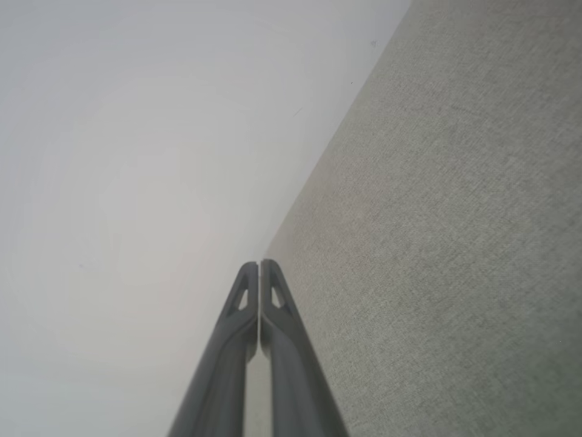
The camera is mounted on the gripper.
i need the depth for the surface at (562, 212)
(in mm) around 139 millimetres
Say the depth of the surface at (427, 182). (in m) around 0.212 metres
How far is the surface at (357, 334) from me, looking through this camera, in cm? around 22.3 centimetres
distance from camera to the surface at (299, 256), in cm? around 34.5 centimetres
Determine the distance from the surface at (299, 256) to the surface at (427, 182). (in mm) around 170 millimetres
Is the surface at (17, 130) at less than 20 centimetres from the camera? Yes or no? no
